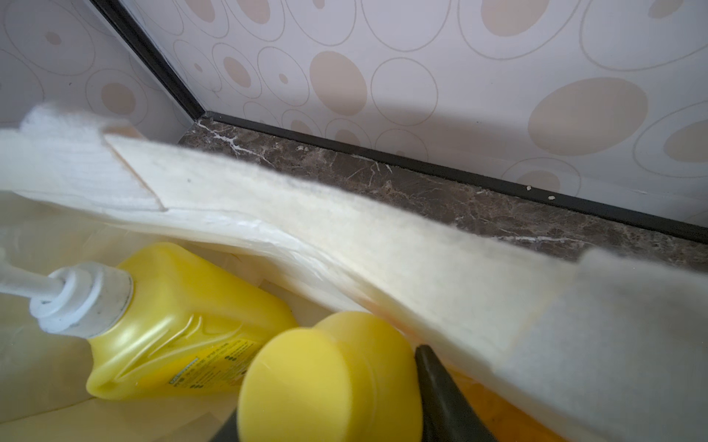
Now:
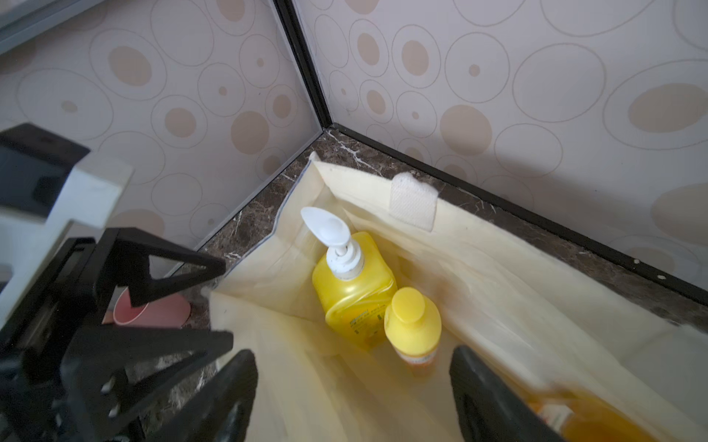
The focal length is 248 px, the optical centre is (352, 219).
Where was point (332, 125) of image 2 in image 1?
[204, 114]
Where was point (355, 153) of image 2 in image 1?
[232, 140]
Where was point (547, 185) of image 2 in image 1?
[433, 128]
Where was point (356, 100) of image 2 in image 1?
[216, 75]
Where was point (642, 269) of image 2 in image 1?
[534, 195]
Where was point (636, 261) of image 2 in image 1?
[528, 187]
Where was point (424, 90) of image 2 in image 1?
[278, 43]
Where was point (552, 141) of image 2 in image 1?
[423, 74]
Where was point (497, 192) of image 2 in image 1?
[393, 150]
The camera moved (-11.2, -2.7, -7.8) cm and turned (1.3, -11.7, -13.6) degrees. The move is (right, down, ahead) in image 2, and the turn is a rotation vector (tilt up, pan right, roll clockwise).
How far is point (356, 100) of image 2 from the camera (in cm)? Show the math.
In image 1: (216, 75)
Lens distortion: small, but non-square pixels can throw off triangulation
Estimated depth: about 64.2 cm
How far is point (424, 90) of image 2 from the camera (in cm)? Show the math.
In image 1: (278, 43)
Lens distortion: small, but non-square pixels can throw off triangulation
Estimated depth: about 48.4 cm
